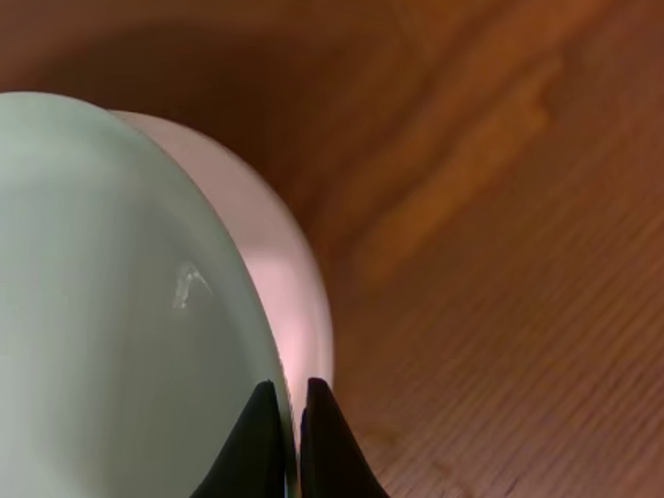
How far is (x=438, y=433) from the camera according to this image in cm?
19.1

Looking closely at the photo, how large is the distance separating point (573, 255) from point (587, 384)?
0.046 metres

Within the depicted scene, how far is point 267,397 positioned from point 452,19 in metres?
0.183

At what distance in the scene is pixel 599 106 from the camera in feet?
0.669

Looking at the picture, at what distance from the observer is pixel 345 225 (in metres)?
0.202

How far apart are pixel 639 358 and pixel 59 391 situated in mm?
190

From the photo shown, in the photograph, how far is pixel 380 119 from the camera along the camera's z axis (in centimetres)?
20.6

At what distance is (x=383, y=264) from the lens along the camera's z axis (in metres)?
0.199

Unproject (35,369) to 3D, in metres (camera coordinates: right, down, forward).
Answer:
(-0.078, 0.032, 0.128)

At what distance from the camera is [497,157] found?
0.666ft

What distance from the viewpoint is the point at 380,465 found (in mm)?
190

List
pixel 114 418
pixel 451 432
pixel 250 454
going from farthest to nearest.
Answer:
pixel 451 432
pixel 114 418
pixel 250 454

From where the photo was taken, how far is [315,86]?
0.209 meters

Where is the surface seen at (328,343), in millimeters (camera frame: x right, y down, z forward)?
(-2, 35, 192)

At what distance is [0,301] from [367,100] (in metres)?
0.149

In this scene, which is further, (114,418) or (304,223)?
(304,223)

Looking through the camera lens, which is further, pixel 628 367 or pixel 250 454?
pixel 628 367

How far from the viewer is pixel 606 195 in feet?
0.655

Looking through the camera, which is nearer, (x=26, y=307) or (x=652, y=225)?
(x=26, y=307)

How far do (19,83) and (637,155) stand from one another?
0.256 m

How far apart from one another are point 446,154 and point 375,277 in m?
0.056

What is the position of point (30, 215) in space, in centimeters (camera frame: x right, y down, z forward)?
(-8.2, -0.9, 13.3)

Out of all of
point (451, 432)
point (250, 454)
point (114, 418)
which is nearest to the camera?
point (250, 454)
